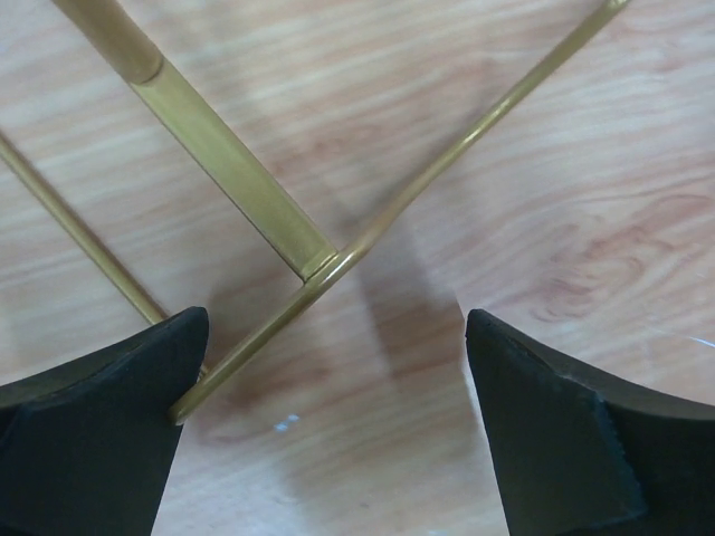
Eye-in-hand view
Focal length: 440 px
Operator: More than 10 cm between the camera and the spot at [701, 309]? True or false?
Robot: true
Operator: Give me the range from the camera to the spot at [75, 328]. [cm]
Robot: 15.2 cm
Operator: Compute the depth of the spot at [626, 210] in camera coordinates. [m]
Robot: 0.164 m
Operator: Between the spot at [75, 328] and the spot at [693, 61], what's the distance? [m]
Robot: 0.253 m
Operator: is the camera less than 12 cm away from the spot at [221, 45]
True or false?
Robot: false
